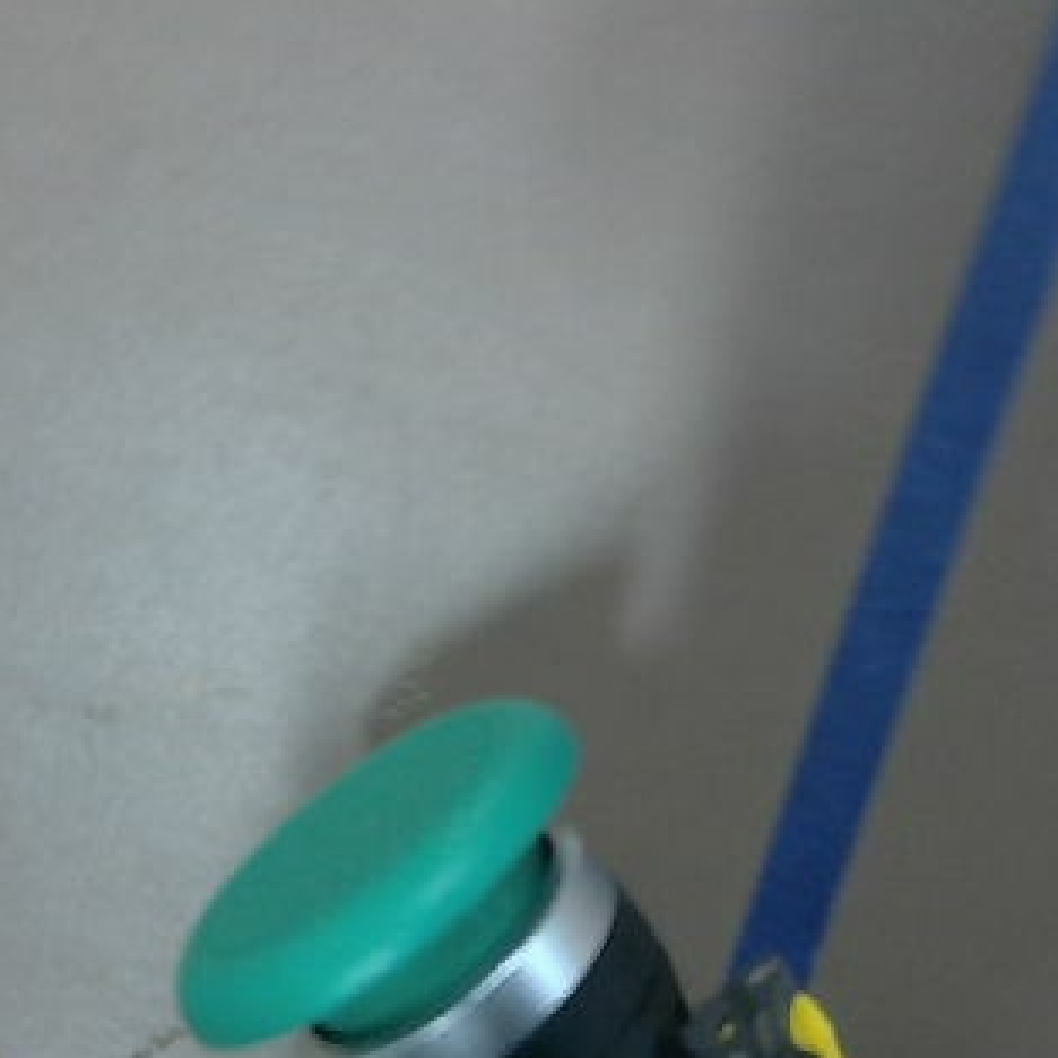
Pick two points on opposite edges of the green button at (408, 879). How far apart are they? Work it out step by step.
Physical span ≈ 4.0 cm
Endpoints: (212, 1043), (575, 741)
Span in pixels = sqrt((575 - 212)^2 + (1043 - 741)^2) = 472 px
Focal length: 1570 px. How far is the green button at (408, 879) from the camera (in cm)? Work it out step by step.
Distance from the camera = focal length * physical span / span in pixels = 1570 * 4.0 / 472 = 13.3 cm
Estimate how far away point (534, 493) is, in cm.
17.8
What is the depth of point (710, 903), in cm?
18.8
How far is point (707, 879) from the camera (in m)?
0.187
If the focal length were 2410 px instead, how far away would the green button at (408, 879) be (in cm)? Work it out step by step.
Distance from the camera = focal length * physical span / span in pixels = 2410 * 4.0 / 472 = 20.4 cm
